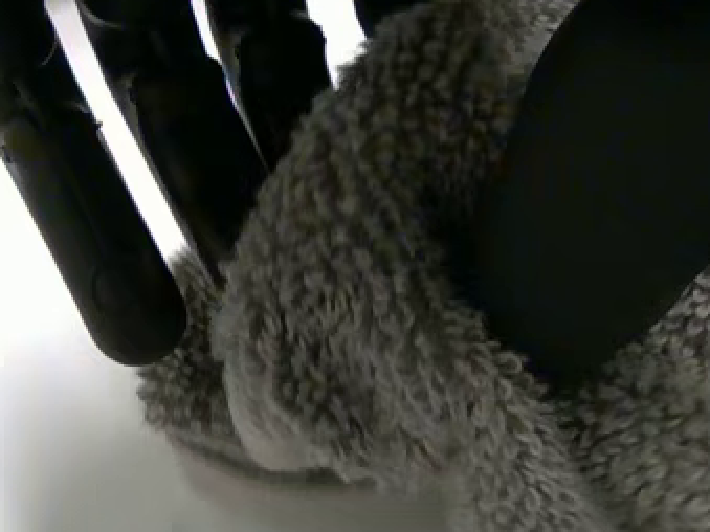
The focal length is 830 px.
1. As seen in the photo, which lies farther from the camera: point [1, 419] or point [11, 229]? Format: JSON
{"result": "point [11, 229]"}
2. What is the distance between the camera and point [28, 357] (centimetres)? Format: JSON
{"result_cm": 29.6}
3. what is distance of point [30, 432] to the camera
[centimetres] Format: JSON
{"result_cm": 26.9}
